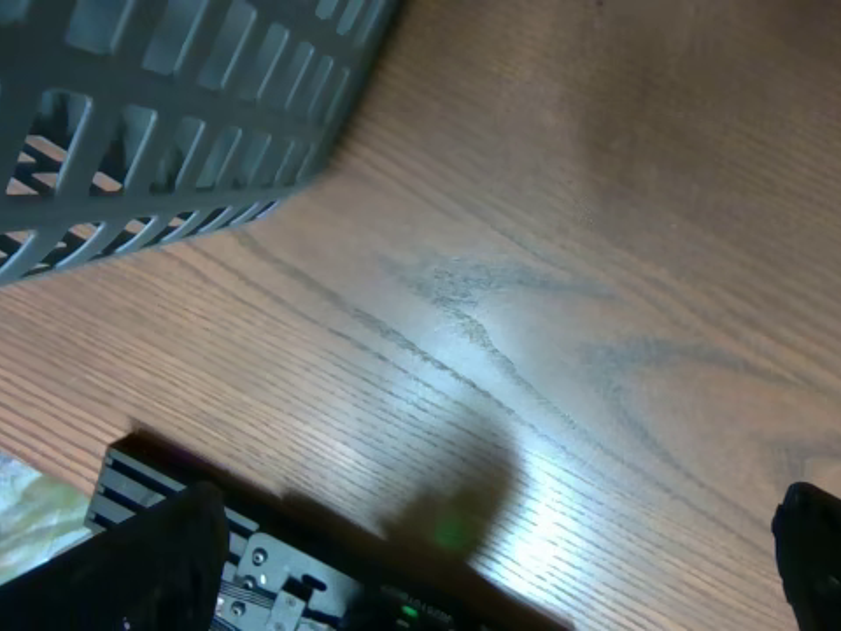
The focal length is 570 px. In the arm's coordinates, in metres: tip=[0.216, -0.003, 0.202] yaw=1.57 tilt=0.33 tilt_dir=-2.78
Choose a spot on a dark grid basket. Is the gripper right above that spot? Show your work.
Dark grid basket: at (137, 116)
Going straight down, the gripper lands at: (538, 319)
Offset right in the picture ≈ -0.103 m
Offset up in the picture ≈ 0.076 m
Picture right, in the arm's axes = (cos(yaw), sin(yaw)) = (cos(1.57), sin(1.57)) = (0.001, 1.000)
Picture up, in the arm's axes = (-sin(yaw), cos(yaw)) = (-1.000, 0.001)
Move = offset right × picture right + offset up × picture up = -0.103 × (0.001, 1.000) + 0.076 × (-1.000, 0.001) = (-0.076, -0.103) m
Target = tip + move = (0.216, -0.003) + (-0.076, -0.103) = (0.140, -0.106) m
Length of the move = √((-0.076)² + (-0.103)²) = 0.128 m
Lined up (within 0.02 m)? 0.128 ≥ 0.02, so no
